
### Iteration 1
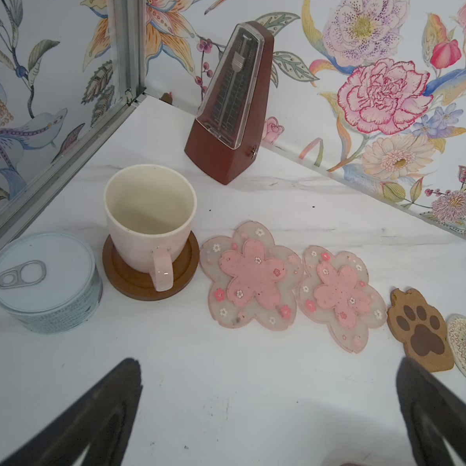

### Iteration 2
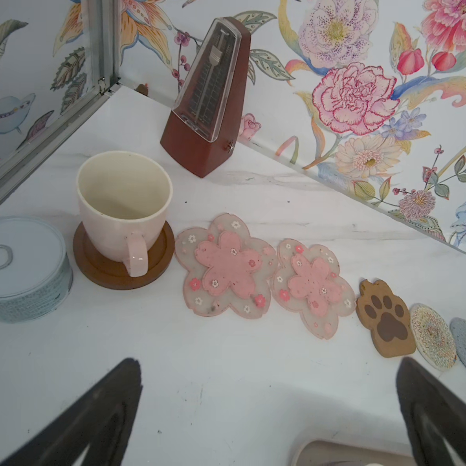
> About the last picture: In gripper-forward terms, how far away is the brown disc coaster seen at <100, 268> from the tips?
approx. 184 millimetres
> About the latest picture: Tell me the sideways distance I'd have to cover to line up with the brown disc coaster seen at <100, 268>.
185 millimetres to the left
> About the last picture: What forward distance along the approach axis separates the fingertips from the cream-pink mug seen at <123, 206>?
approx. 220 millimetres
